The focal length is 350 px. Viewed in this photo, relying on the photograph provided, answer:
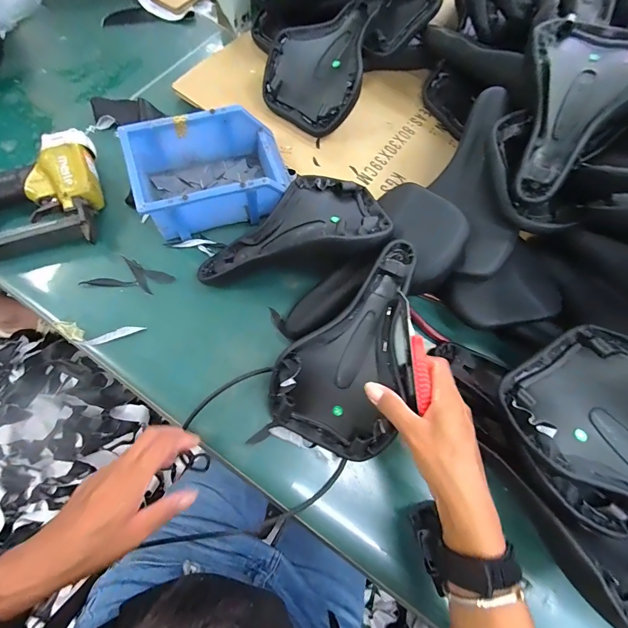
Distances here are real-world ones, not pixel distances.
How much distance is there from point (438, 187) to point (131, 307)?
0.385 meters

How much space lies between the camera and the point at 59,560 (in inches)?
10.27

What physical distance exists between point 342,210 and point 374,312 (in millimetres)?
132

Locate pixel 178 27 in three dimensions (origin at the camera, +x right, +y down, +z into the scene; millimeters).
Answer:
(-221, -466, 575)

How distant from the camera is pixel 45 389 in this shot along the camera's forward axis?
903mm

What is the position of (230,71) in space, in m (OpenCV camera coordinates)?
(-0.123, -0.359, 0.522)

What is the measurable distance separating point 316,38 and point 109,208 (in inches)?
14.08

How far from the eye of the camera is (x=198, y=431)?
0.364 meters

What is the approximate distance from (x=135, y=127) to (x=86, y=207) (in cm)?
11.1

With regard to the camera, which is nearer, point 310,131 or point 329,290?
point 329,290

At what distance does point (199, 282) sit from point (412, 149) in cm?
35.2

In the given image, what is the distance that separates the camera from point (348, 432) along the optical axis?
0.359 m

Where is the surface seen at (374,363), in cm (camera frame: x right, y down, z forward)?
(6.0, 4.9, 34.8)

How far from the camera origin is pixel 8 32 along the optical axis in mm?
539

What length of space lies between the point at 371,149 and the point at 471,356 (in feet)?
1.037

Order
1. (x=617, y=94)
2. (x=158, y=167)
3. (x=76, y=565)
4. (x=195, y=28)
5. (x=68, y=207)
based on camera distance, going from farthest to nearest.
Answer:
(x=195, y=28) > (x=158, y=167) > (x=68, y=207) > (x=617, y=94) > (x=76, y=565)

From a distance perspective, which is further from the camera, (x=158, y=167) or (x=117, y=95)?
(x=117, y=95)

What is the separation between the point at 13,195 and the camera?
16.36 inches

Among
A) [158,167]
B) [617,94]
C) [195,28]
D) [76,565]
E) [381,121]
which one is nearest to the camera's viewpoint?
[76,565]

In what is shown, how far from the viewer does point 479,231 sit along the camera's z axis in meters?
0.378

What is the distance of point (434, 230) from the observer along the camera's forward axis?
375 mm

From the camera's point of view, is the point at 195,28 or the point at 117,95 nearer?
the point at 117,95

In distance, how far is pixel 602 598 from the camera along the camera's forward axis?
279 millimetres
